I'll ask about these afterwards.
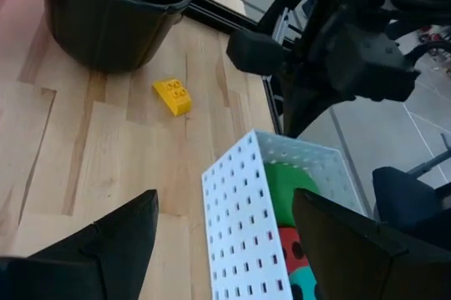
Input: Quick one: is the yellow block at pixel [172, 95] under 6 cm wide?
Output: yes
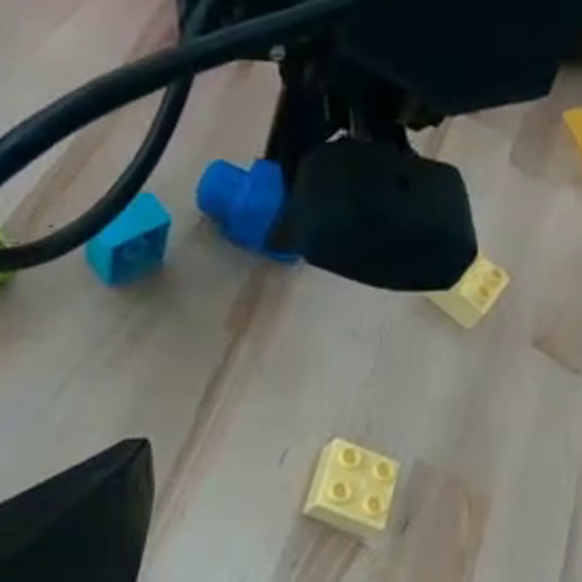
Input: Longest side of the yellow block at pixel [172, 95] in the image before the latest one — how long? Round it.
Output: 6 cm
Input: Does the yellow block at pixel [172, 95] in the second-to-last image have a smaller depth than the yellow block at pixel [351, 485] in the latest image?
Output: no
